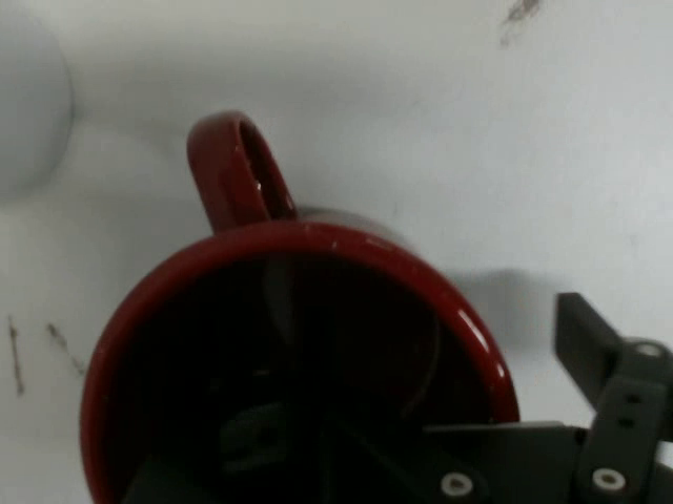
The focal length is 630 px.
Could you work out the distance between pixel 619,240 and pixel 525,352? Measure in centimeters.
Approx. 4.9 cm

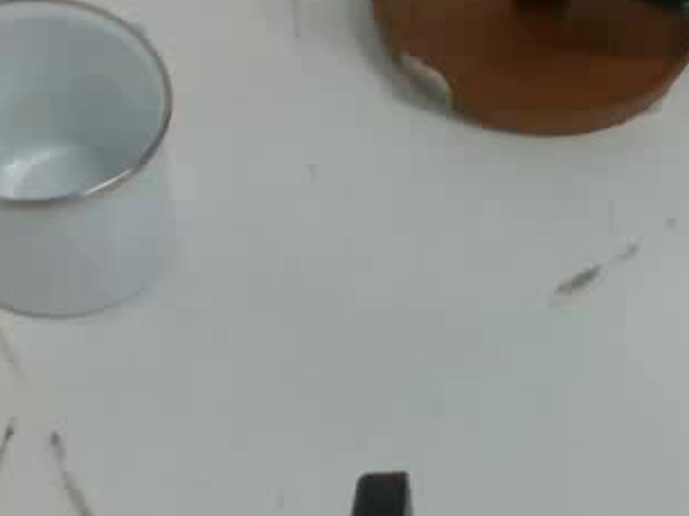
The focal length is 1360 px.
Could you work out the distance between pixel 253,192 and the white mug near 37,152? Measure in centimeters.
Approx. 7.9 cm

